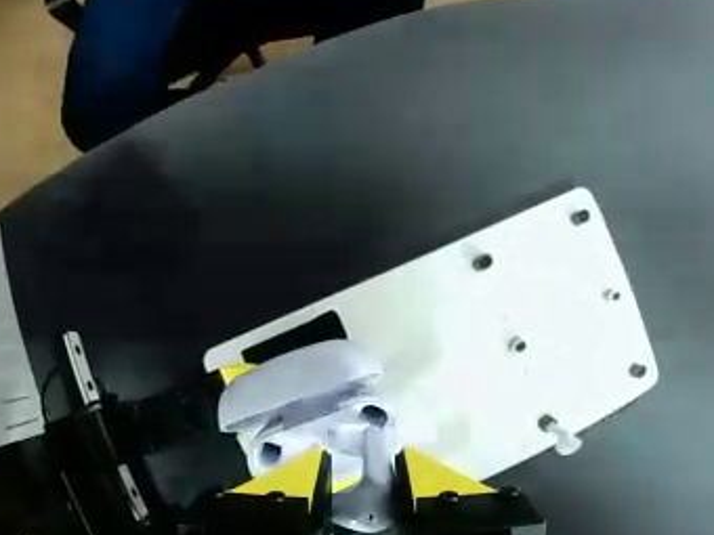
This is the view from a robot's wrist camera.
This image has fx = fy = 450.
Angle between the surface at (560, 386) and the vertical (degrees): 89°
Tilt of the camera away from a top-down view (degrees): 6°
